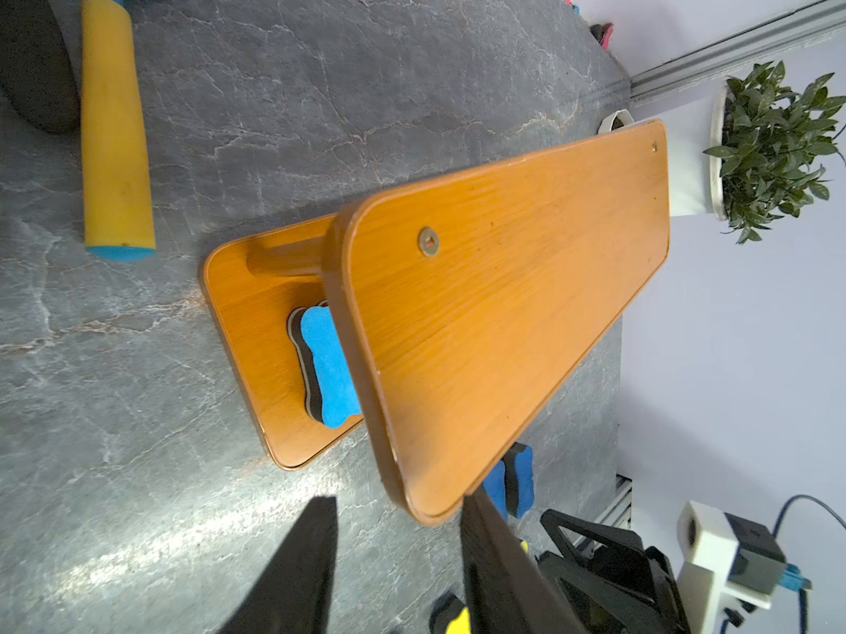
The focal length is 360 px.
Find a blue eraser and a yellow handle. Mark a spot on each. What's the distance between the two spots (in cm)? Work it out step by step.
Blue eraser: at (341, 406), depth ≈ 21.8 cm
Yellow handle: at (116, 161), depth ≈ 15.0 cm
Difference in the image plane ≈ 14.2 cm
Depth difference = 21.8 − 15.0 = 6.8 cm
Distance = √(difference in the image plane² + depth difference²) = √(14.2² + 6.8²) = 15.7 cm
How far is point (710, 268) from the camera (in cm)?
60.1
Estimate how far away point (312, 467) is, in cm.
24.1
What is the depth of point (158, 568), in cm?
18.5
